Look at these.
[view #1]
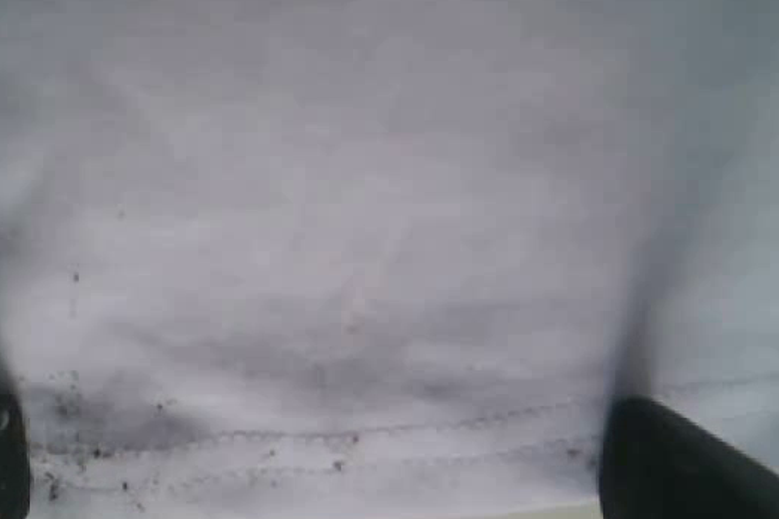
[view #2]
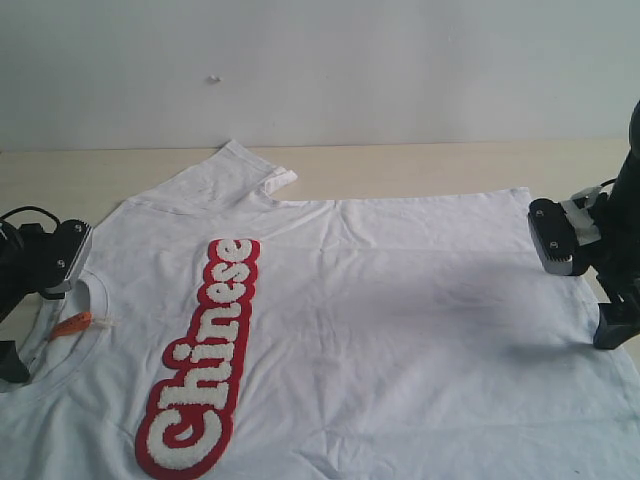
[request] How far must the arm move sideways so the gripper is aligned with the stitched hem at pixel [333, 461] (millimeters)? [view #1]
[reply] Right by 4 mm
